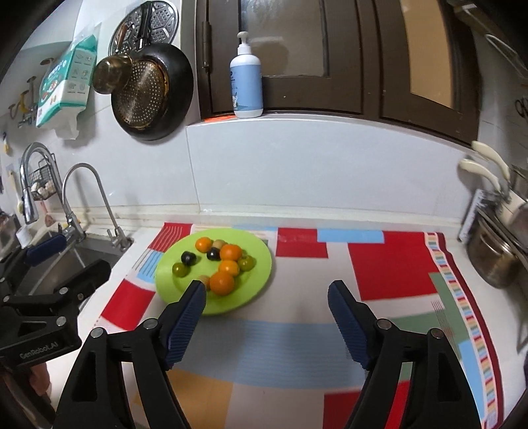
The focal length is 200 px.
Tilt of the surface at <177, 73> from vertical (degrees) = 1 degree
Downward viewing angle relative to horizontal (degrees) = 31 degrees
